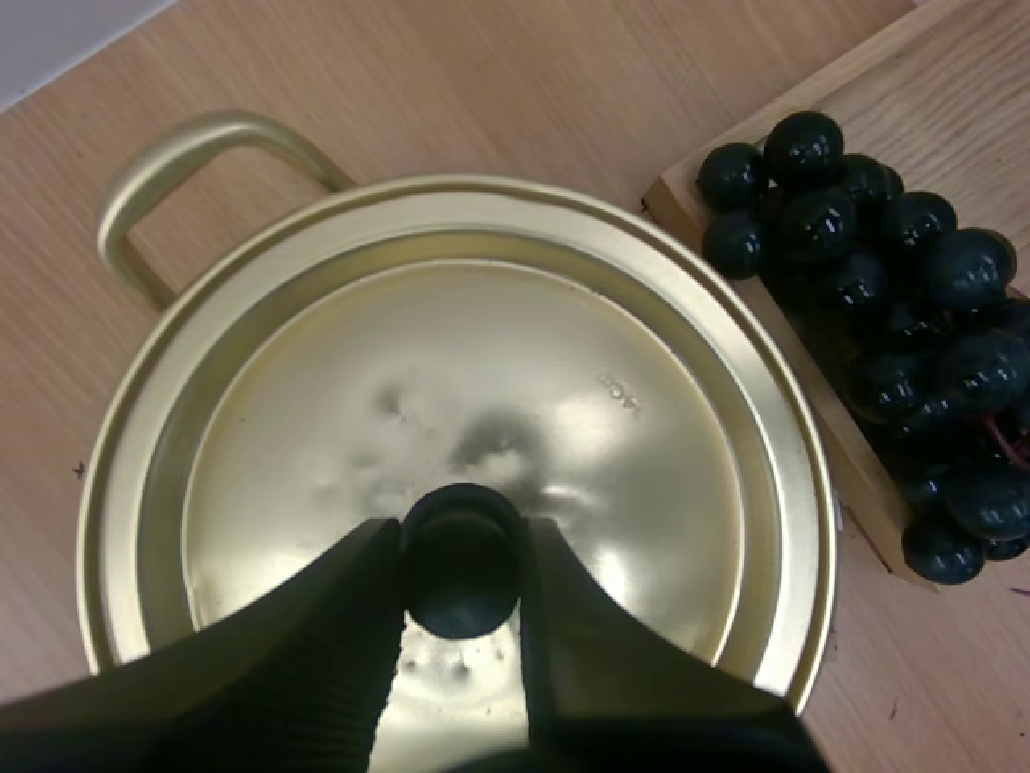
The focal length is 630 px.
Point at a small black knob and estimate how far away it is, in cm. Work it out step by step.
Location: (461, 564)
Opposite edges: (461, 483), (461, 640)
Apparent size = 640 − 483 = 157 px
Real size ≈ 3.1 cm
Distance from the camera = focal length × real size / apparent size = 630 × 3.1 / 157 = 12.4 cm
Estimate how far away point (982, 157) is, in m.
0.216
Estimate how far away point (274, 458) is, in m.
0.148
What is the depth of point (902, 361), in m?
0.167
